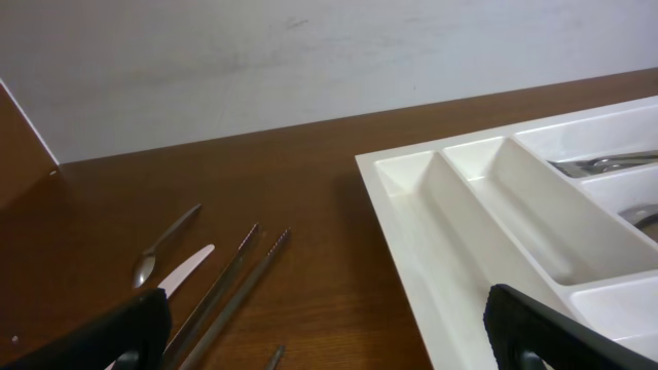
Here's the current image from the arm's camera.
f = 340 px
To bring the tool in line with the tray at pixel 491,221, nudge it right.
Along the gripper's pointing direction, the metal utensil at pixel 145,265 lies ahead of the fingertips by 8.3 in.
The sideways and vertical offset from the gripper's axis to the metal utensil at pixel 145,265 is 7.8 in to the left and 6.4 in down.
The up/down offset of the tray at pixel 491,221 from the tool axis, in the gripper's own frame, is 3.1 in down.
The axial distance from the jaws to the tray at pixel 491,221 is 6.7 in.
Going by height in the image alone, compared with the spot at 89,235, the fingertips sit lower.
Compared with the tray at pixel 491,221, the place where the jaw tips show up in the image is lower.
